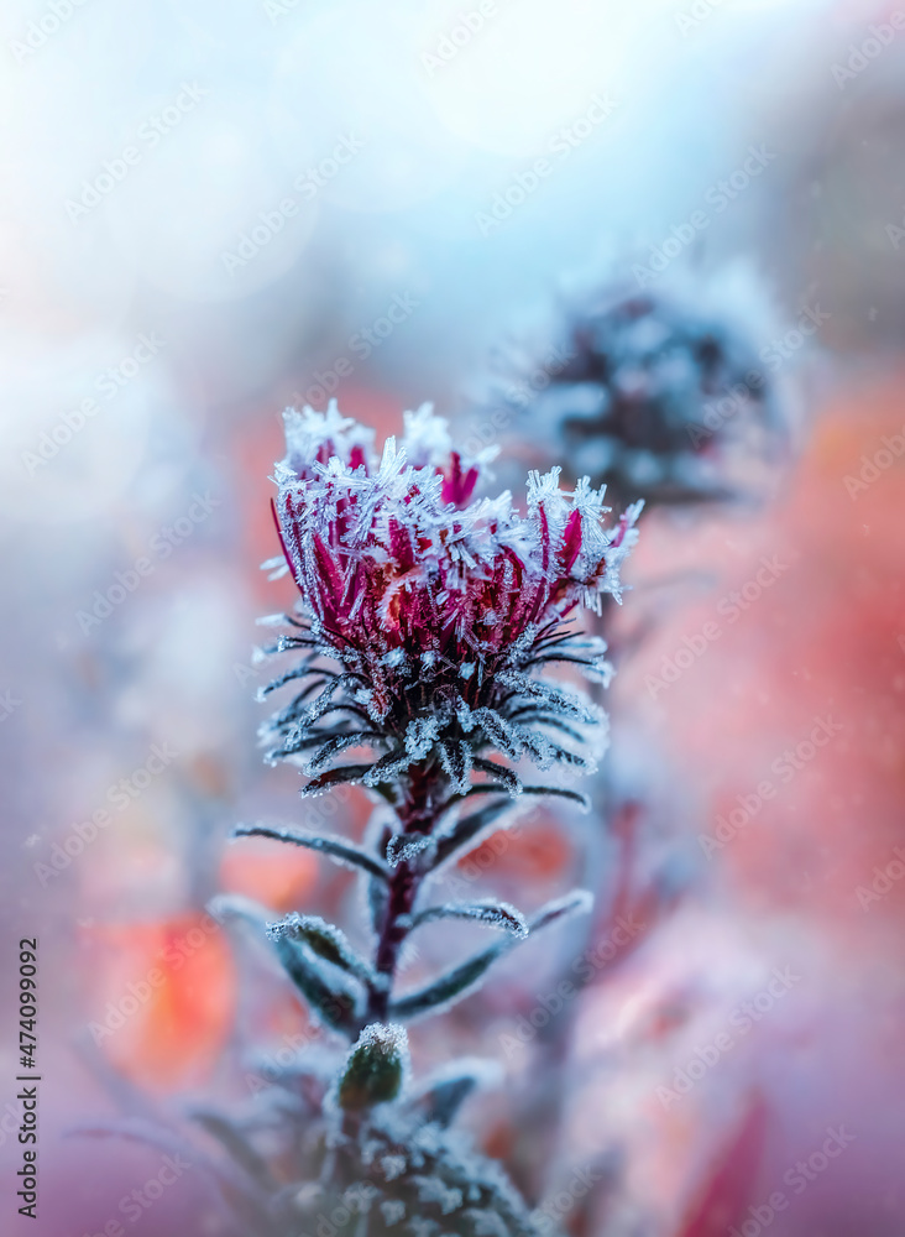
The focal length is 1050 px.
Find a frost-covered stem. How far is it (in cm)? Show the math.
Pixel: (403, 885)
Edge pixels: (376, 1018), (425, 771)
Apparent size = sqrt((425 - 376)^2 + (1018 - 771)^2) = 252 px
Actual size ≈ 1.5 cm
Depth = focal length * actual size / apparent size = 1050 * 1.5 / 252 = 6.2 cm
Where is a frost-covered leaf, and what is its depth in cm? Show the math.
Pixel: (481, 964)
Edge pixels: (395, 1016), (590, 894)
Apparent size = sqrt((590 - 395)^2 + (1016 - 894)^2) = 230 px
Actual size ≈ 1.5 cm
Depth = focal length * actual size / apparent size = 1050 * 1.5 / 230 = 6.8 cm
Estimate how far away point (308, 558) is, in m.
0.06
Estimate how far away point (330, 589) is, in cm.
5.8
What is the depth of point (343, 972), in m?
0.07
